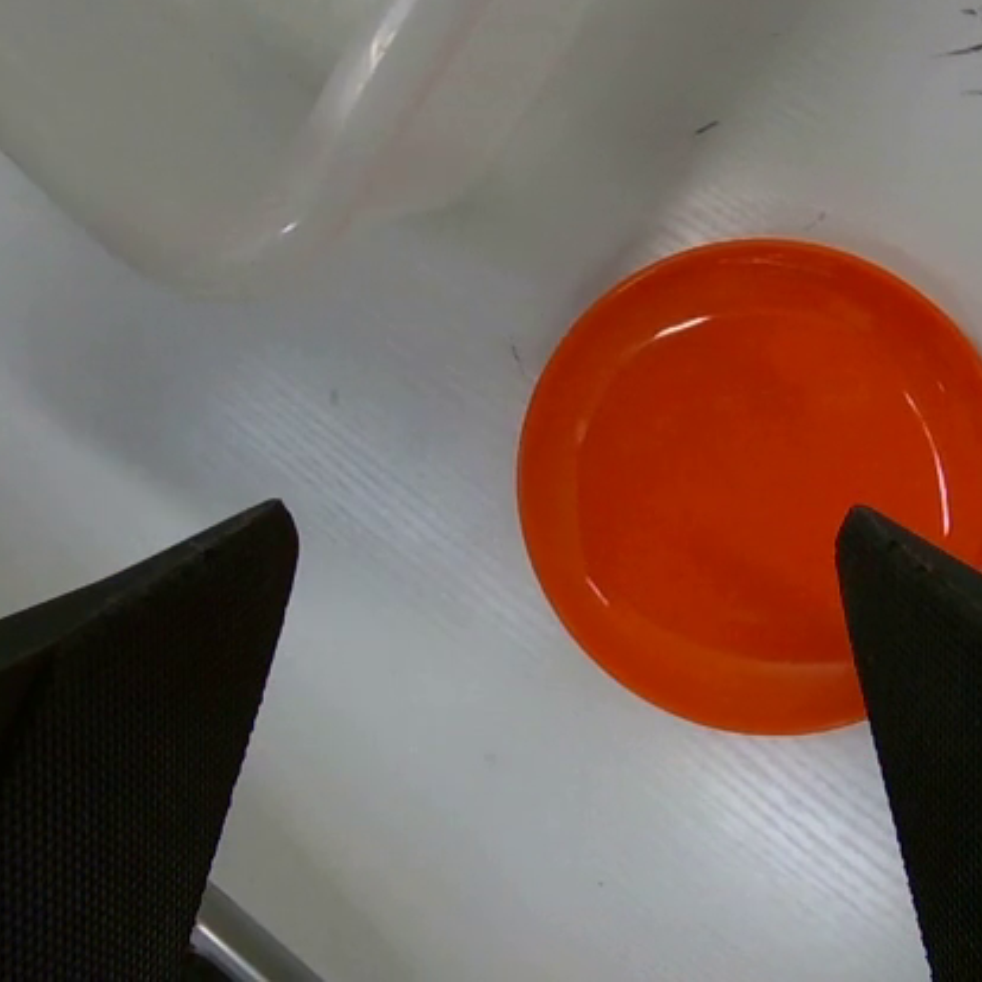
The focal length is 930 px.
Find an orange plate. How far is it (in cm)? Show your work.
Position in the image: (760, 387)
Edges: (587, 651), (933, 306)
Span in the image = √((933 - 587)² + (651 - 306)²) = 489 px
Physical span ≈ 15.1 cm
Depth = focal length · physical span / span in the image = 930 · 15.1 / 489 = 28.7 cm
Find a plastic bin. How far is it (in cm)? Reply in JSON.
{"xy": [233, 46], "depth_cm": 33.9}
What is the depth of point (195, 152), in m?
0.347
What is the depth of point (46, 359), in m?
0.372
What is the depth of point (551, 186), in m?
0.311
